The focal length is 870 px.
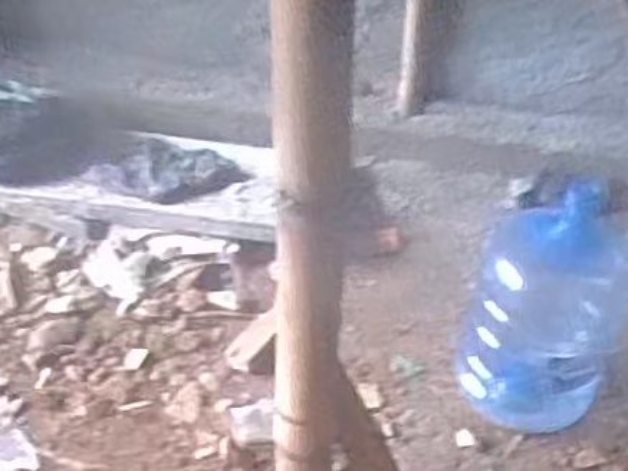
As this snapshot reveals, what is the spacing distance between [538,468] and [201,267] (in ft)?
2.959

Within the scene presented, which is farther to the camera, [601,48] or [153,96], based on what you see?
[153,96]

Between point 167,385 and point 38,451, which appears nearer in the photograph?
point 38,451

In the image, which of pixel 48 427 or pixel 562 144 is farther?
pixel 562 144

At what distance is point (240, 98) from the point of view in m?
2.514

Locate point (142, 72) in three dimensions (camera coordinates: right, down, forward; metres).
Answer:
(-0.496, -0.473, 2.529)

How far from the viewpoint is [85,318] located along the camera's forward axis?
77.65 inches

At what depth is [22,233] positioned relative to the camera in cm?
219.3

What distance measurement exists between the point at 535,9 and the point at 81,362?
140.0 cm

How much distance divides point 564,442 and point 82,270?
3.869 ft

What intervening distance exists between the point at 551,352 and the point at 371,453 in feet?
1.263

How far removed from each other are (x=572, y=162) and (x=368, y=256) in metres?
0.607

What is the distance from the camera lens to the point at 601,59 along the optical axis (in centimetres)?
217.2

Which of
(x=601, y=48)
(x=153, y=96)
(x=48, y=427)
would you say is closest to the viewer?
(x=48, y=427)

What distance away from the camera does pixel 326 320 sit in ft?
6.618

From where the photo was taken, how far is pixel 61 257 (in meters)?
2.148

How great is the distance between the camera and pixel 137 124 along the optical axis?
8.391 ft

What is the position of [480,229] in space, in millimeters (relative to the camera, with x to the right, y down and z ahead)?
(434, -17, 2247)

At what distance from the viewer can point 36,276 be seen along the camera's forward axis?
2110mm

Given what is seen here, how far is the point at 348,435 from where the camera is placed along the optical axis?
5.350ft

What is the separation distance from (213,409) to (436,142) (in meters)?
0.974

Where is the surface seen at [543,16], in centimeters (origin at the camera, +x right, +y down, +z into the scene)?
(59.2, -56.4, 221.5)

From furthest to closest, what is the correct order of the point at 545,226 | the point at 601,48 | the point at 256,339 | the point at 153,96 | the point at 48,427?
the point at 153,96, the point at 601,48, the point at 256,339, the point at 48,427, the point at 545,226
